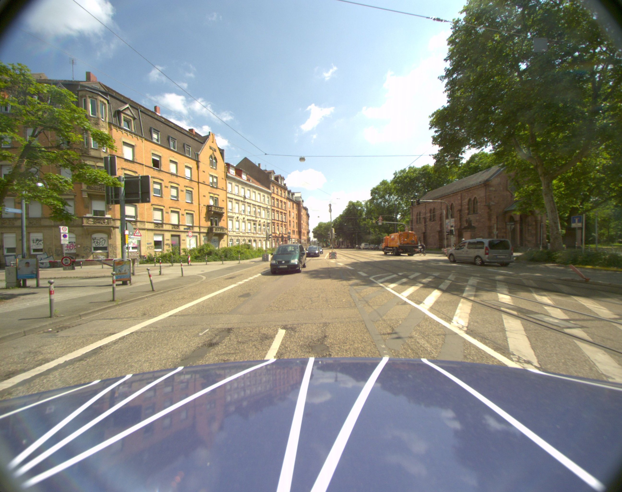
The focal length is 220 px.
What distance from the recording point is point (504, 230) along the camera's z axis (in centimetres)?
3002

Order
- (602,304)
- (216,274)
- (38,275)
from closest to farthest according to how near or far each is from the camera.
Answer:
(602,304) < (38,275) < (216,274)

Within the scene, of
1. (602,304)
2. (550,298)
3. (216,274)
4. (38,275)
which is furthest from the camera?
(216,274)

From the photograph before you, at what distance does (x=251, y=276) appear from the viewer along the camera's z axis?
13.0 meters

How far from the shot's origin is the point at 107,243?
76.1ft

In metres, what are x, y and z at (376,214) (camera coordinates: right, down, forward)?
(18.94, -10.05, 64.57)

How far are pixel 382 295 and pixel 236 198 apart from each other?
39432 millimetres

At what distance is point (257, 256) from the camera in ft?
98.2

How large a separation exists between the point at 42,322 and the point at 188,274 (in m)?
9.32

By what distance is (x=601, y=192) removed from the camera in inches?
1113

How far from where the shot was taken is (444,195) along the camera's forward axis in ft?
125

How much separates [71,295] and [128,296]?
236 cm

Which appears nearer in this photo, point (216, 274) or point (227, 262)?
point (216, 274)

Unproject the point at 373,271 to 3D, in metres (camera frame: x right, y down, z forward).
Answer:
(4.03, 1.50, 14.46)

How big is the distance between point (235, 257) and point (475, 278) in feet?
71.4

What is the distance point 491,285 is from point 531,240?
105 feet

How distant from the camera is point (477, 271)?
12.9m

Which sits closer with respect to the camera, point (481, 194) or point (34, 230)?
point (34, 230)

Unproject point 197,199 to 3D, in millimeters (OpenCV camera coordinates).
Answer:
(-17505, -7504, 33370)

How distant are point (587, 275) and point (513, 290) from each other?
763 cm

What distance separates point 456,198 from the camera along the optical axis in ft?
117

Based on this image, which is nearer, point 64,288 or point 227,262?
point 64,288

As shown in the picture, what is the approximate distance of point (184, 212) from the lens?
31.2 meters
